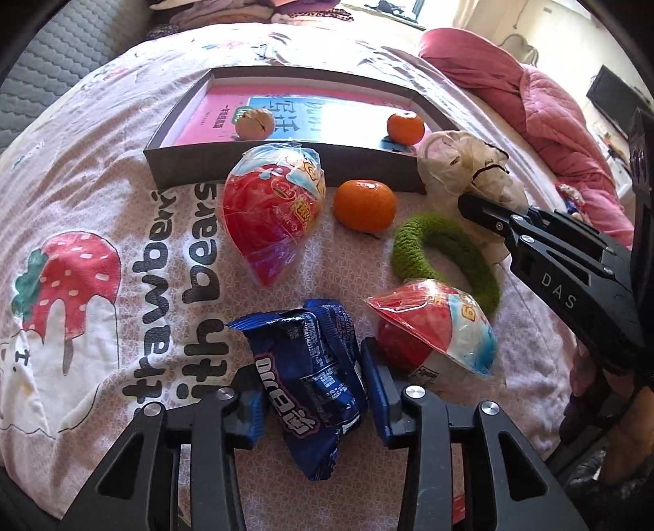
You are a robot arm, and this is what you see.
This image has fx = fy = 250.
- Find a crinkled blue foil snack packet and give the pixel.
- (311, 368)
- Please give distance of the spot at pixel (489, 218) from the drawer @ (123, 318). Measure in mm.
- No drawer in view
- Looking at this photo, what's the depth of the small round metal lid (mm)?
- Small round metal lid not found
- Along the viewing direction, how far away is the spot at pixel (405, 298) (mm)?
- 95 millimetres
